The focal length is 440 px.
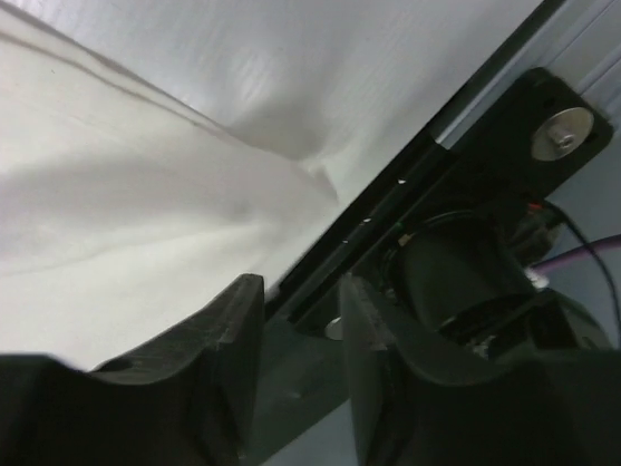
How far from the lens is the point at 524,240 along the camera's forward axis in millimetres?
269

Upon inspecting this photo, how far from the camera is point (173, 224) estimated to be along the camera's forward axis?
0.203 metres

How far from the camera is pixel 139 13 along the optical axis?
5.42 inches

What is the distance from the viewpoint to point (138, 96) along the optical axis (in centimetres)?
15.7

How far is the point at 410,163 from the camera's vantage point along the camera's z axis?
0.208 m

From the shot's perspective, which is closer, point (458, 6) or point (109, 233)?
point (458, 6)

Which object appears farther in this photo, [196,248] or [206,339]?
[196,248]

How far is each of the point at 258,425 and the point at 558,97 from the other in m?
0.340

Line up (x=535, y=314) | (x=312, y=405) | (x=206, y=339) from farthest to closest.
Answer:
(x=312, y=405) > (x=535, y=314) > (x=206, y=339)

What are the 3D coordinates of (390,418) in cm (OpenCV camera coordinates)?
(1.4, 3.2, 7.6)

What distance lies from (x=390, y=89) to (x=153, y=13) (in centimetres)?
9.3

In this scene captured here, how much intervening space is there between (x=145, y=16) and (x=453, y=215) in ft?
0.512

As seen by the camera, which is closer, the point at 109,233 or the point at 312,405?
the point at 109,233

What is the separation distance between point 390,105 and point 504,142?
0.181 ft

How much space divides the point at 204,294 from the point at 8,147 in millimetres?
120

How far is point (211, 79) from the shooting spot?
6.22 inches

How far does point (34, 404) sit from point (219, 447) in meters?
0.058

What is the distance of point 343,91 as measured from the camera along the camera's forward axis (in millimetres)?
173

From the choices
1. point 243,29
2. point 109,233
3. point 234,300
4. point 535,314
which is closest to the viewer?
point 234,300

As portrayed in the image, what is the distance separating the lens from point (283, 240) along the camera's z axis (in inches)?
8.91

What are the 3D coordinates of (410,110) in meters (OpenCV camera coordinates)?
(0.043, -0.052, 0.186)

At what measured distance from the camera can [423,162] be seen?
0.209 metres

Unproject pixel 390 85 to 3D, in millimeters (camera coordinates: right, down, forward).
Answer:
(32, -59, 175)
